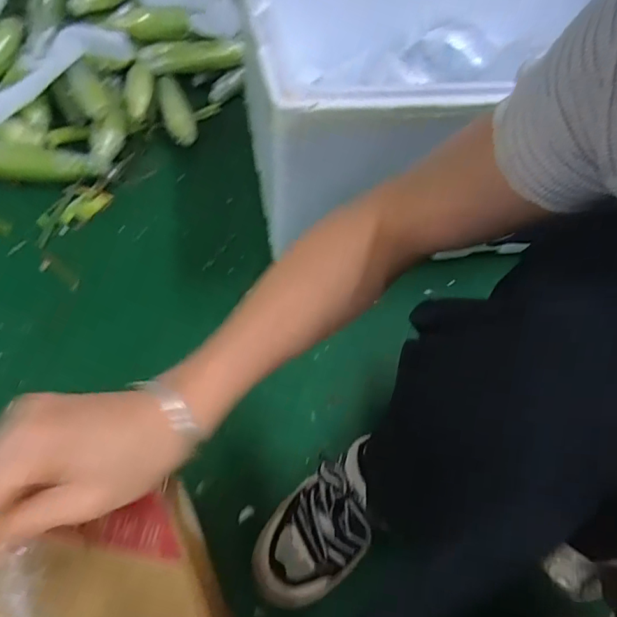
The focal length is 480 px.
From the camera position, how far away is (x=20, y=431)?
237 mm

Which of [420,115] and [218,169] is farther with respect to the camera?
[218,169]

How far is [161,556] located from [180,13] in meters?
0.917

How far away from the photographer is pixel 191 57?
0.950m

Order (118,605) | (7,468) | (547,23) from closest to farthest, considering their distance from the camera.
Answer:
(7,468), (118,605), (547,23)

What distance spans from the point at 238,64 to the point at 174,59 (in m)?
0.133

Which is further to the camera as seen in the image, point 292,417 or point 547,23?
point 547,23

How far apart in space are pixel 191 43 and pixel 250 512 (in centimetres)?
85.8

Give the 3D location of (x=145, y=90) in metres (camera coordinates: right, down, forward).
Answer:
(-0.314, -0.420, 0.916)

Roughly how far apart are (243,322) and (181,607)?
223 mm

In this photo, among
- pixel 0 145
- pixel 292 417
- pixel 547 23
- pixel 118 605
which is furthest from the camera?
pixel 547 23

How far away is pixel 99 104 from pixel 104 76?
137 millimetres

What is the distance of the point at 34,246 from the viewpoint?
765 millimetres

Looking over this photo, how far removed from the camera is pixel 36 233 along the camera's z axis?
0.781 m

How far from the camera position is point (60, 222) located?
0.783 m

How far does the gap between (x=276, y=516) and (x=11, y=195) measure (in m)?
0.689

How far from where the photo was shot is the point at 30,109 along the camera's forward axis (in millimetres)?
859

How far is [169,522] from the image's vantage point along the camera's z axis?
385mm

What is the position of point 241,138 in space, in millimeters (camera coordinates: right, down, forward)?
(-121, -305, 855)

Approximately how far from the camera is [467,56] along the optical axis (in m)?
0.777

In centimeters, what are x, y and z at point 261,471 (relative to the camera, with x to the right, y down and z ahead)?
(-5.9, 20.6, 60.2)

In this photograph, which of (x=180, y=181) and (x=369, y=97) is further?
(x=180, y=181)

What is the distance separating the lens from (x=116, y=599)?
34.8 centimetres
